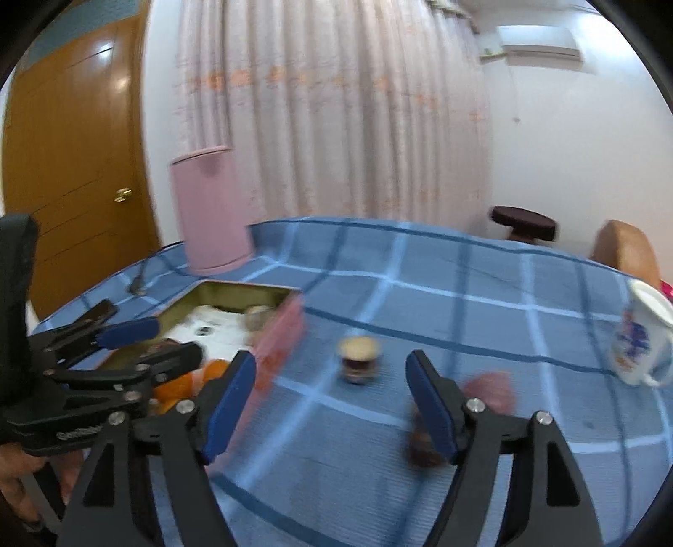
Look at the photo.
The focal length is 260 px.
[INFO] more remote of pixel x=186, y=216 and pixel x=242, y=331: Pixel x=186, y=216.
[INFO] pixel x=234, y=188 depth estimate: 420 millimetres.
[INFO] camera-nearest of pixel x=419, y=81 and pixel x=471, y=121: Pixel x=419, y=81.
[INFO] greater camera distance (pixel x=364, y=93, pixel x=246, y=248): Pixel x=364, y=93.
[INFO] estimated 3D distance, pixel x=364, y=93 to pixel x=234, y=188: 1177 millimetres.
